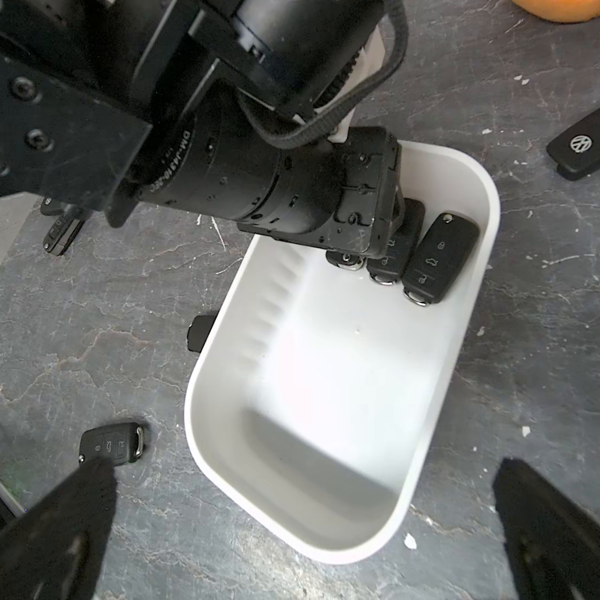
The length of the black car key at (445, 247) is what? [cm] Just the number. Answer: 6.8
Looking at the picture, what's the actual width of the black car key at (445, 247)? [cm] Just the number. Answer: 3.4
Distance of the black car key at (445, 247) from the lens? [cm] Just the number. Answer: 28.6
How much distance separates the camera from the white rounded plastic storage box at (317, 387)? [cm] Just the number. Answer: 30.5
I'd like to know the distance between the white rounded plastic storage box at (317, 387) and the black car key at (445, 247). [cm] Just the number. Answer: 14.0
